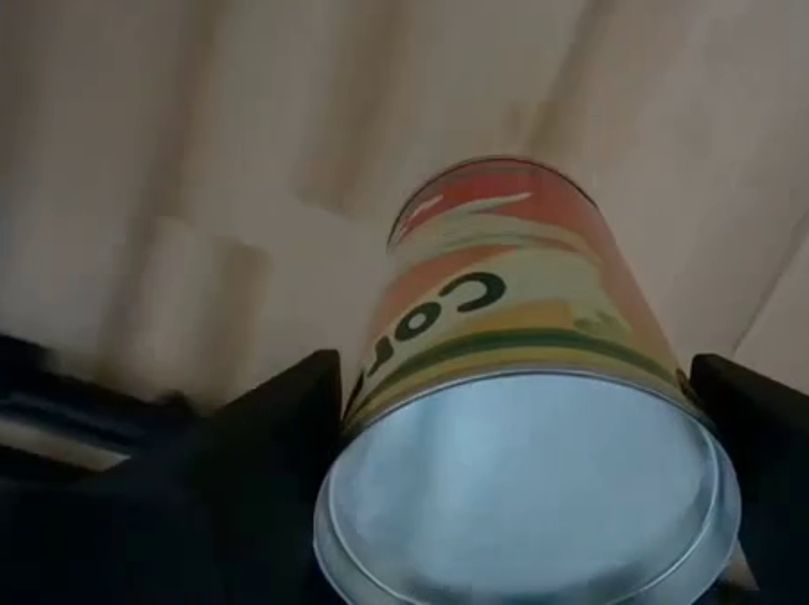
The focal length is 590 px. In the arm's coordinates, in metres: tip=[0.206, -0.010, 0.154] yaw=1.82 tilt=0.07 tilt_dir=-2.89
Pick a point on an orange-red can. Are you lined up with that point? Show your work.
Orange-red can: at (509, 299)
Going straight down, the gripper lands at: (529, 388)
Error right in the picture ~ -0.005 m
Error up in the picture ~ 0.020 m
Picture right, in the arm's axes = (cos(yaw), sin(yaw)) = (cos(1.82), sin(1.82)) = (-0.247, 0.969)
Picture up, in the arm's axes = (-sin(yaw), cos(yaw)) = (-0.969, -0.247)
Move = error right * picture right + error up * picture up = -0.005 * (-0.247, 0.969) + 0.020 * (-0.969, -0.247) = (-0.018, -0.010) m
New position = tip + move = (0.206, -0.010) + (-0.018, -0.010) = (0.188, -0.020) m
Distance to move = sqrt((-0.018)**2 + (-0.010)**2) = 0.021 m
Lined up (within 0.02 m)? 0.021 >= 0.02, so no
